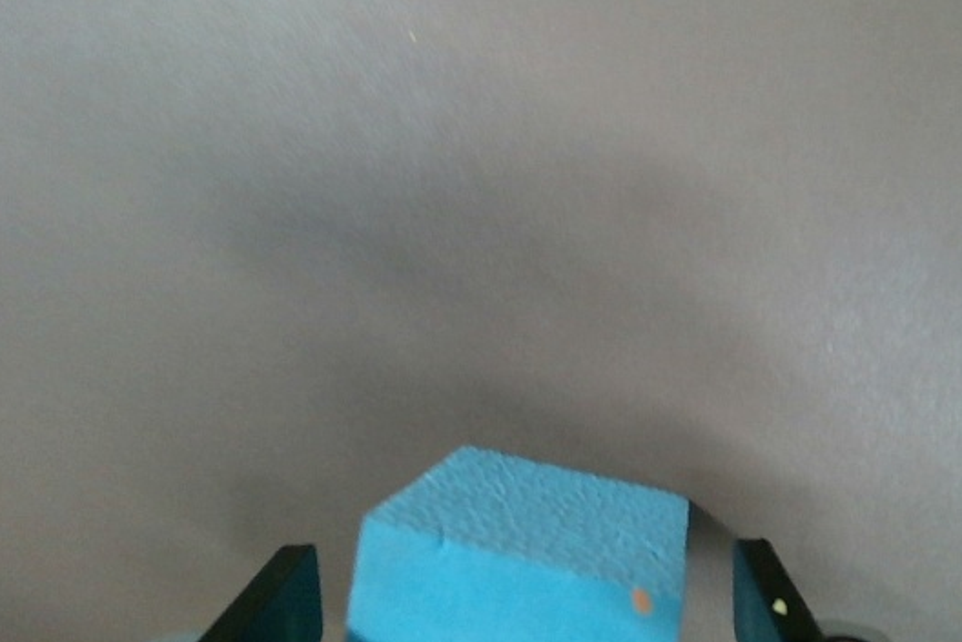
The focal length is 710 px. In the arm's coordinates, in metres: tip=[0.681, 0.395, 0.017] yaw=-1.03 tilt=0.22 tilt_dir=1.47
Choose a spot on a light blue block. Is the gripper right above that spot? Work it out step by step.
Light blue block: at (516, 600)
Going straight down, the gripper lands at: (528, 549)
Error right in the picture: about 0.008 m
Error up in the picture: about 0.008 m (as if seen from straight overhead; perspective puts the point's pixel below the landing spot)
Picture right, in the arm's axes = (cos(yaw), sin(yaw)) = (cos(-1.03), sin(-1.03)) = (0.515, -0.857)
Picture up, in the arm's axes = (-sin(yaw), cos(yaw)) = (0.857, 0.515)
Move = error right * picture right + error up * picture up = 0.008 * (0.515, -0.857) + 0.008 * (0.857, 0.515) = (0.011, -0.003) m
Target = tip + move = (0.681, 0.395) + (0.011, -0.003) = (0.692, 0.392) m
Distance to move = sqrt(0.011^2 + (-0.003)^2) = 0.011 m
Lined up (within 0.02 m)? 0.011 < 0.02, so yes
